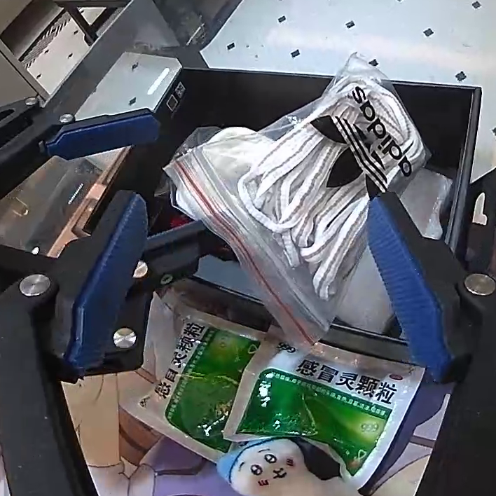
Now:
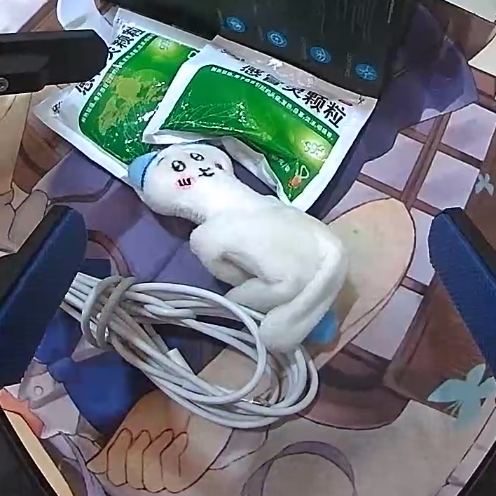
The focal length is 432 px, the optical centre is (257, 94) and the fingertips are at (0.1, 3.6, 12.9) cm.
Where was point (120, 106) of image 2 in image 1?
[199, 407]
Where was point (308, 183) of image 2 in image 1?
[366, 458]
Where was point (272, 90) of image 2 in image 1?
[327, 388]
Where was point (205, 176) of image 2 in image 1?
[279, 477]
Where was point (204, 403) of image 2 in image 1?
out of view
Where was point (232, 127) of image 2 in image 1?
[296, 432]
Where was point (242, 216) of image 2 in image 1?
out of view
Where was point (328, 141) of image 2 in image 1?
[382, 418]
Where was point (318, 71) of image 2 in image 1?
[368, 351]
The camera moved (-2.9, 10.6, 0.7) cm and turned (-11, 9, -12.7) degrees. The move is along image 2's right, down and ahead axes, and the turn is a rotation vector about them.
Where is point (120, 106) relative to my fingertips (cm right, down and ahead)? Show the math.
In image 1: (199, 407)
Lens distortion: too large to triangulate
Depth by eye ≈ 18.6 cm
Right of the camera ≈ -6.1 cm
Down from the camera ≈ 0.5 cm
From the fingertips = (right, down, depth) - fingertips = (-6.1, 0.5, 18.6) - (0.1, 3.6, 12.9) = (-6.2, -3.1, 5.7) cm
If I closed now, would that point be between the fingertips? no
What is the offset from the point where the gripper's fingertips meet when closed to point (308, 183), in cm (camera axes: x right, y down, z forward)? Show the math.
In image 1: (366, 458)
Lens distortion: too large to triangulate
Depth by eye ≈ 16.5 cm
Right of the camera = (x - centre x) * depth / focal length = (308 - 257) * 16.5 / 432 = 1.9 cm
Down from the camera = (y - centre y) * depth / focal length = (183 - 94) * 16.5 / 432 = 3.4 cm
From the fingertips = (right, down, depth) - fingertips = (1.9, 3.4, 16.5) - (0.1, 3.6, 12.9) = (1.8, -0.2, 3.6) cm
If I closed now, would that point be between the fingertips? no
